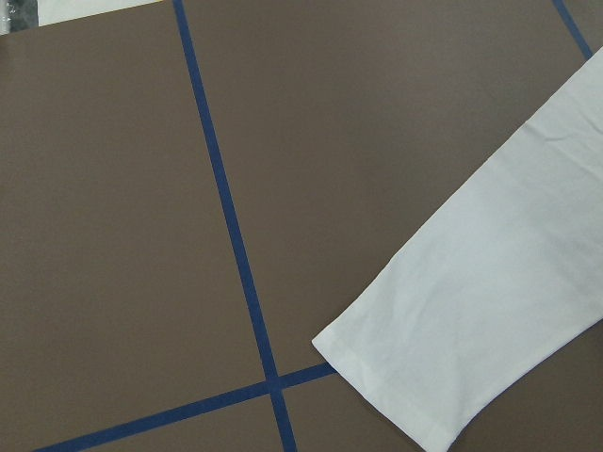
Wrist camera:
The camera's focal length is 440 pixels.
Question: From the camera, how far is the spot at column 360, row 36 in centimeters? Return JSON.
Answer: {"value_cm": 44.6}

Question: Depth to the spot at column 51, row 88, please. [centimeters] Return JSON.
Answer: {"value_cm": 41.3}

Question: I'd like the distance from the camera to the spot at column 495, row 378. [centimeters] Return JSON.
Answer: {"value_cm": 35.0}

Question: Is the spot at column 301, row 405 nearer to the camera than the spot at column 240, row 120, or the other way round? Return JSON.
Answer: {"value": "spot at column 301, row 405"}

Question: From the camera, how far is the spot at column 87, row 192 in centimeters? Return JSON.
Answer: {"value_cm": 38.5}

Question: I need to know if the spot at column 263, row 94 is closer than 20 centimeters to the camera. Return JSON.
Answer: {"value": false}

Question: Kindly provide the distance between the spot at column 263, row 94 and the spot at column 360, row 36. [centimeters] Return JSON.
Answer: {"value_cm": 12.0}

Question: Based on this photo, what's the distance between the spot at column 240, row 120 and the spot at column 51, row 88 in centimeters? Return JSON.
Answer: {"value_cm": 18.2}

